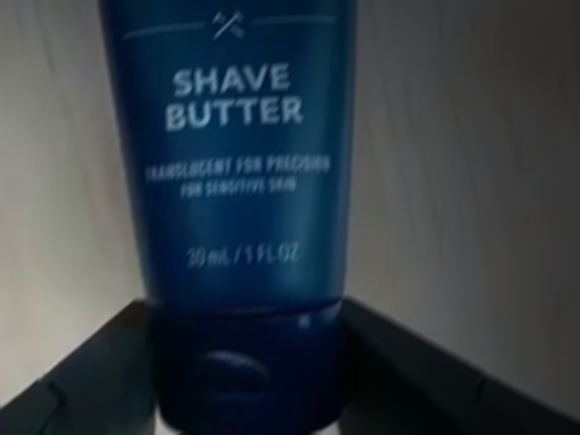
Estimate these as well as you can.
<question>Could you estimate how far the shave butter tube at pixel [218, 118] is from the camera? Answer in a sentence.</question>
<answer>I'd estimate 3 inches.</answer>
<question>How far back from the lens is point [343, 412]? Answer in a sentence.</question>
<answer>The depth is 4 inches.</answer>
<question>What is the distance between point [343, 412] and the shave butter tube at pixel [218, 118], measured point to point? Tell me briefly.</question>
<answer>Around 2 inches.</answer>
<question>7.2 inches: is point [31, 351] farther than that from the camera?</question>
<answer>no</answer>
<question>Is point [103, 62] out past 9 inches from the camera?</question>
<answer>no</answer>
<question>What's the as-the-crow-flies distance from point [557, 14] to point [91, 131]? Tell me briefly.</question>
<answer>Estimated: 3 inches.</answer>
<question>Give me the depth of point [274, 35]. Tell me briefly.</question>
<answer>3 inches, roughly.</answer>
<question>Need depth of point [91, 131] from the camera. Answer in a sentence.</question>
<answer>That's 4 inches.</answer>
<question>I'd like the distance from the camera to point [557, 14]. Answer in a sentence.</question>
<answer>Its depth is about 4 inches.</answer>
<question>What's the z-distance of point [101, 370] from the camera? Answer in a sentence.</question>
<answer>The depth is 3 inches.</answer>
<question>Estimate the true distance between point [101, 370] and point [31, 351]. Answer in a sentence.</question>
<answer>It's about 2 inches.</answer>
